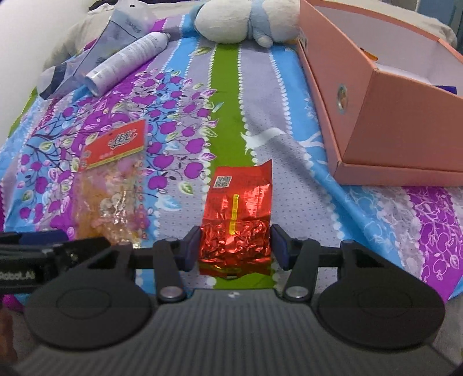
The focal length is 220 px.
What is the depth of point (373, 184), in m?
0.177
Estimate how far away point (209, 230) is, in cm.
14.0
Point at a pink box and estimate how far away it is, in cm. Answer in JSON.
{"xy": [391, 128], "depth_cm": 12.4}
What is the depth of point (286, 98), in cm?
26.6
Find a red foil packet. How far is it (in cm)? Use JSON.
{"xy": [235, 240], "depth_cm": 13.4}
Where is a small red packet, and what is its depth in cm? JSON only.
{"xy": [108, 182], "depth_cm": 19.8}
